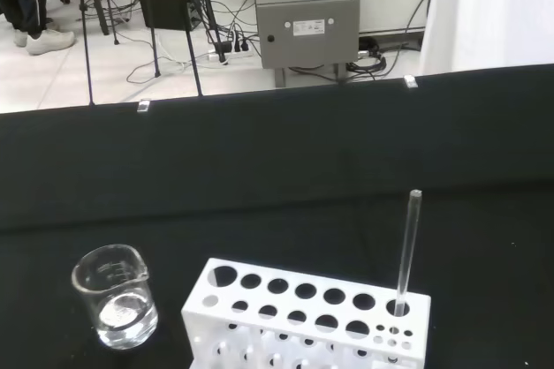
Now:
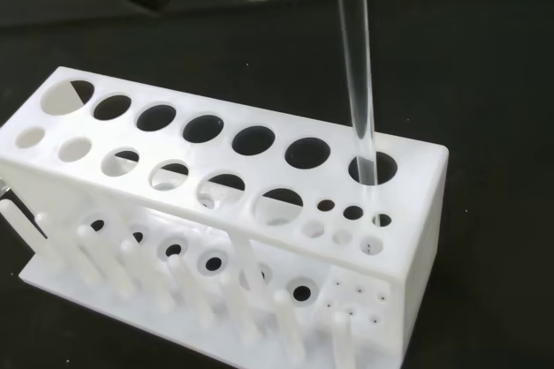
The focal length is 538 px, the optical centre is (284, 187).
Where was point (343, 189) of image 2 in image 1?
[386, 319]
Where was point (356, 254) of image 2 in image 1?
[401, 350]
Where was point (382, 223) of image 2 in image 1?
[408, 335]
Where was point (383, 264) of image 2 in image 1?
[414, 353]
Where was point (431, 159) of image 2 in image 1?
[424, 302]
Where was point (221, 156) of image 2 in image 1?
[321, 305]
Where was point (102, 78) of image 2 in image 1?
[239, 264]
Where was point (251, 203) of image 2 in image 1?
[344, 329]
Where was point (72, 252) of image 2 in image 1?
[230, 365]
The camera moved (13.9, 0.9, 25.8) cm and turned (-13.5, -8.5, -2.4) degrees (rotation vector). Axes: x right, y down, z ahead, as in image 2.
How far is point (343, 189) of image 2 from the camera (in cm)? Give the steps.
In image 1: (386, 319)
Lens distortion: small
With the camera's turn undone = (386, 319) rotated by (13.5, 8.5, 2.4) degrees = (464, 198)
Shift in x = 464 - 343 = 121 px
Pixels from centre = 464 - 284 = 180 px
Depth = (focal length · move right - pixels from centre · move ahead) / shift = (538 · 13.9 - 180 · 25.8) / 121 = (7478.2 - 4644) / 121 = 2834.2 / 121 = 23.4 cm
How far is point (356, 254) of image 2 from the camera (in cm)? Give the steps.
In image 1: (401, 350)
Lens distortion: small
With the camera's turn undone = (401, 350) rotated by (13.5, 8.5, 2.4) degrees = (477, 229)
Shift in x = 477 - 356 = 121 px
Pixels from centre = 477 - 284 = 193 px
Depth = (focal length · move right - pixels from centre · move ahead) / shift = (538 · 13.9 - 193 · 25.8) / 121 = (7478.2 - 4979.4) / 121 = 2498.8 / 121 = 20.7 cm
